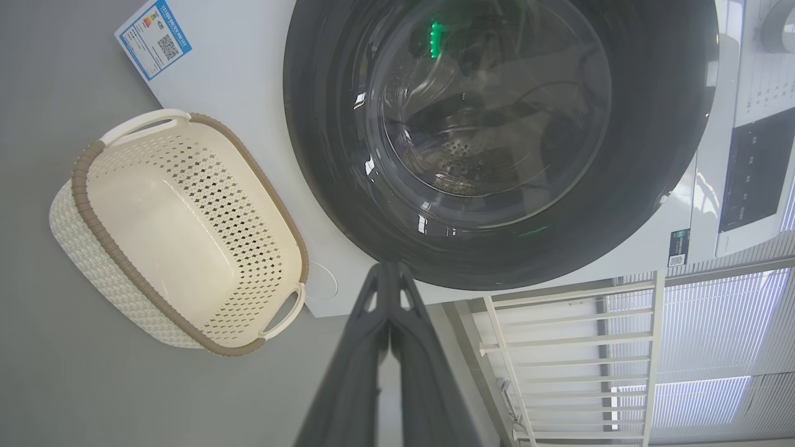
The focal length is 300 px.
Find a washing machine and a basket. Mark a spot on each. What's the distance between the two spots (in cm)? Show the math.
Washing machine: pixel (473, 132), depth ≈ 39.9 cm
Basket: pixel (175, 231), depth ≈ 44.7 cm
Gap in the image plane ≈ 45.3 cm
Depth gap = 44.7 - 39.9 = 4.8 cm
Total distance = √(gap in the image plane² + depth gap²) = √(45.3² + 4.8²) = 45.6 cm
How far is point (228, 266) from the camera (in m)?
0.50
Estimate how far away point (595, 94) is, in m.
0.33
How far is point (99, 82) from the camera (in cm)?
38.9
